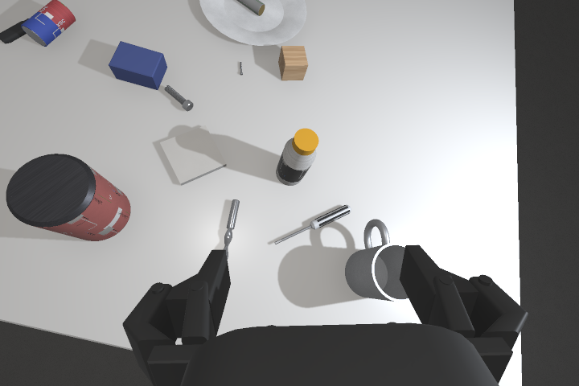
Is the separation between the mug and the tool tip below 6 inches? Yes or no? Answer: No
vertical offset of the cube at x=293, y=63 from the tool axis in the end effector's frame? Answer: 3.2 inches up
By how much, and which way, is the bolt at x=179, y=98 off to the side of the gripper? Answer: 7.0 inches to the left
Is the gripper pointing at the tile at x=193, y=154 tightly enough, meaning within 2 inches? Yes or no? Answer: No
Is the can on the gripper's right or left side? Answer: Left
how far left-right is the drill bit at x=231, y=224 relative to the hand Answer: 3.7 inches to the left
To center the gripper on the screwdriver at x=322, y=220, go left or right? Answer: Right
